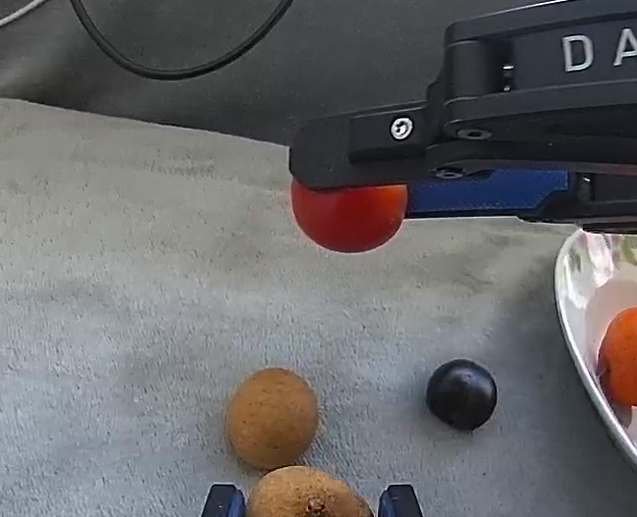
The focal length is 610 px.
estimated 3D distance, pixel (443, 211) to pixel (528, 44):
3.6 inches
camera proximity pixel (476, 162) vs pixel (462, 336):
Pixel (476, 162)
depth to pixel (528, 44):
3.2 inches
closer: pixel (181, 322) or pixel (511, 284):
Pixel (181, 322)
